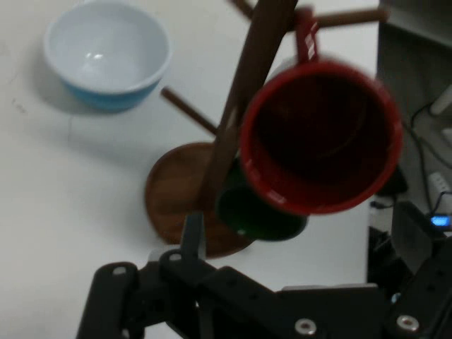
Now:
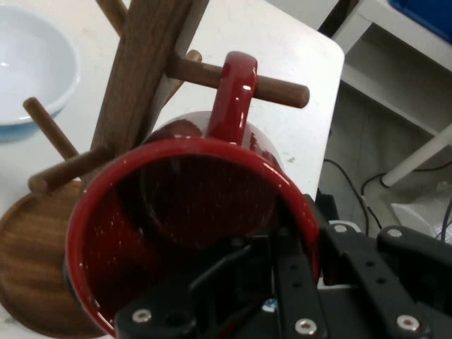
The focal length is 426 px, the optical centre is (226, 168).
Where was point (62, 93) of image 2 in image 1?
[160, 67]
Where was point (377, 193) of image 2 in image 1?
[427, 123]
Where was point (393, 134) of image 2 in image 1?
[433, 64]
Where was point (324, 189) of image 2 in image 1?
hidden
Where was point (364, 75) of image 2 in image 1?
[396, 10]
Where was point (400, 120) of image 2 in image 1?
[439, 49]
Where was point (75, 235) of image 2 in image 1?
[245, 123]
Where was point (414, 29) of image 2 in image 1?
out of view
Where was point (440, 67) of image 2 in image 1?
out of view
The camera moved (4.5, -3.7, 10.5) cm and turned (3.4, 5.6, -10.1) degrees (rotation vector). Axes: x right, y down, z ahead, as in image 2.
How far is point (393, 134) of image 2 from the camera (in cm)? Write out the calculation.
In image 1: (433, 64)
Lens distortion: small
Corrected for the turn = (433, 64) rotated by (-3.4, -5.6, 10.1) degrees = (394, 126)
Parallax in y = 126 − 134 = -8 px, too small to triangulate
Depth ≈ 160.4 cm
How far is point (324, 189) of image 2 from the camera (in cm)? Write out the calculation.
In image 1: hidden, so can't triangulate
Depth ≈ 134.0 cm
